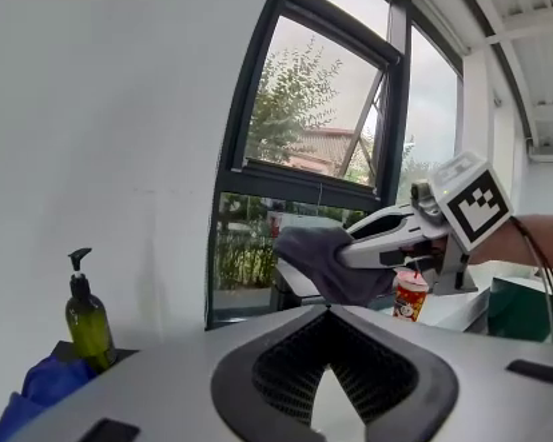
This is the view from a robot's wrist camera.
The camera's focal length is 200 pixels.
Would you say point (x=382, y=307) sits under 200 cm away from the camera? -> Yes.
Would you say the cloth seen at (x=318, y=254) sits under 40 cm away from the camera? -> Yes.
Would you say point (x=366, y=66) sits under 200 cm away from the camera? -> Yes.
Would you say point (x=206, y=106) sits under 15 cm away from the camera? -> No.
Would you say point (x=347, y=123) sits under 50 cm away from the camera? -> No.
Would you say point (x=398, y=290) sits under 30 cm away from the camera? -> No.
